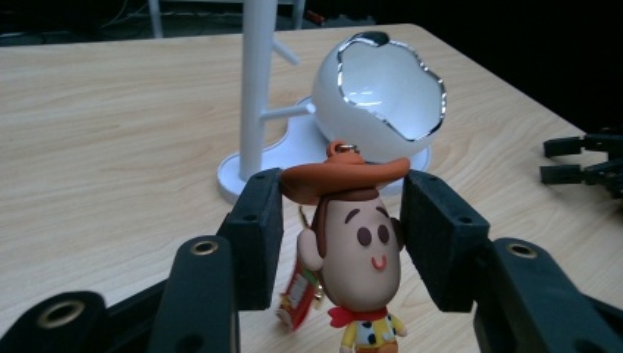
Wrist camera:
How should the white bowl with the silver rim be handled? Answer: Gently, without squeezing hard
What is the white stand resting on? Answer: A wooden table
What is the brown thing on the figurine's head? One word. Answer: Hat
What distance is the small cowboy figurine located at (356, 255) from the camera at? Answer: 8.5 cm.
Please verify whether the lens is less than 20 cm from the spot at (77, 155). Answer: No.
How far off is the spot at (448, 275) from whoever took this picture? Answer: 7.3 cm.
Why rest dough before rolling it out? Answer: Resting relaxes the gluten, so the dough rolls out more easily without springing back.
